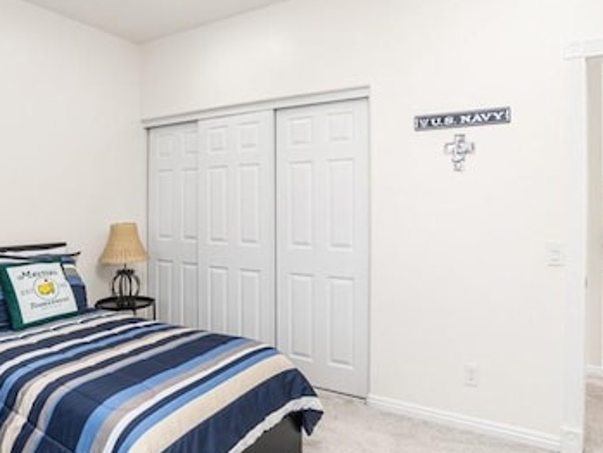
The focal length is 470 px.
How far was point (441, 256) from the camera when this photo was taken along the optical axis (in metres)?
2.97

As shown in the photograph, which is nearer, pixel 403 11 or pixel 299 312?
pixel 403 11

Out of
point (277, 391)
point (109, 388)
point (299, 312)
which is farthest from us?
point (299, 312)

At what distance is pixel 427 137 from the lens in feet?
9.76

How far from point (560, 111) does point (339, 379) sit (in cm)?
218

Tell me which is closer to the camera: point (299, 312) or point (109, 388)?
point (109, 388)

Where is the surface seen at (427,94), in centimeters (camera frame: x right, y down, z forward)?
(77, -83, 296)

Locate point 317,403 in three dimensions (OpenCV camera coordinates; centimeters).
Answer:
(7, 92, 250)

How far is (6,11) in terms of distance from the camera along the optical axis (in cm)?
303

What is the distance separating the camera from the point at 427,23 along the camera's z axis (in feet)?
9.63

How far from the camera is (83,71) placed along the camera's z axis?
360 centimetres

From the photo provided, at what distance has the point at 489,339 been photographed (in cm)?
285

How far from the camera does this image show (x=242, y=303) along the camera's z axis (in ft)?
12.4

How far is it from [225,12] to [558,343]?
313cm

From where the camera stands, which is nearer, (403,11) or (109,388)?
(109,388)

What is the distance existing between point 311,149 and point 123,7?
1.78 metres

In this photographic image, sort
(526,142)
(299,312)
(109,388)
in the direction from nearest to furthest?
(109,388) → (526,142) → (299,312)

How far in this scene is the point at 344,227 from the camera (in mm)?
3339

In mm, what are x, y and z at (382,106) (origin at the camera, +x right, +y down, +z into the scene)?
(516, -793, 3095)

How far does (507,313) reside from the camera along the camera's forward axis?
280cm

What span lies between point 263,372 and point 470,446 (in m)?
1.30

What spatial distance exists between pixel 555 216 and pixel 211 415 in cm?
205

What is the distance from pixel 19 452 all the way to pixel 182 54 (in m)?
3.16
